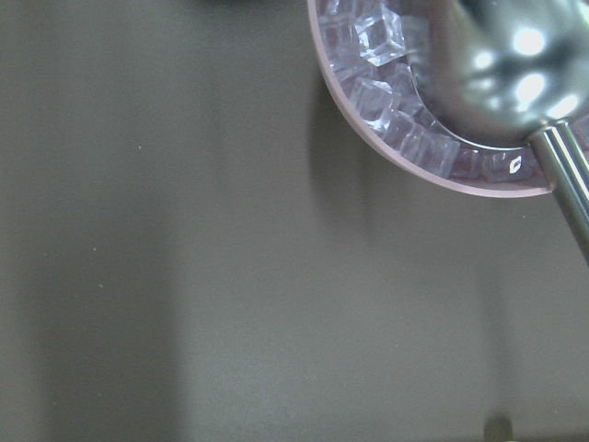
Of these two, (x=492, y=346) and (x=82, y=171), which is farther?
(x=492, y=346)

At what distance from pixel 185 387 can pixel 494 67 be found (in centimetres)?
27.2

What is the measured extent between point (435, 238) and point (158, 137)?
0.207 meters

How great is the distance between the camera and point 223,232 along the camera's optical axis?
294 millimetres

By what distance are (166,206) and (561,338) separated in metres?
0.305

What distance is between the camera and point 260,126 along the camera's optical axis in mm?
294

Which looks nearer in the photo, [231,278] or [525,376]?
[231,278]

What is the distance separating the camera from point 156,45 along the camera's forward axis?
0.941ft

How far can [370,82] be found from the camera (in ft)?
0.776

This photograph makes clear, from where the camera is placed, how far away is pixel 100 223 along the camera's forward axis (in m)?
0.287

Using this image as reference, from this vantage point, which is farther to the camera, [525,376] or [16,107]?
[525,376]

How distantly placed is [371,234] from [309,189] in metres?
0.055

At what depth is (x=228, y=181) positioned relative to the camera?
294mm

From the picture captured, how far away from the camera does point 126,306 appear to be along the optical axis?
11.41 inches

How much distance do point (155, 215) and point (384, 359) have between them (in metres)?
0.191

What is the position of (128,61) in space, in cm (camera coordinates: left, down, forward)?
(11.2, -10.6, 28.6)

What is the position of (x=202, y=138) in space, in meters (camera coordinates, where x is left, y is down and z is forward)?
(0.063, -0.055, 0.291)

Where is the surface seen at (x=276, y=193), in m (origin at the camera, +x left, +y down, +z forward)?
(0.013, -0.018, 0.297)

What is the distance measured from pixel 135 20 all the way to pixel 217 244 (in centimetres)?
16.0

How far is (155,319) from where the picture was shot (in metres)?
0.292

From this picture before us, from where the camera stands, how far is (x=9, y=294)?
0.928 feet
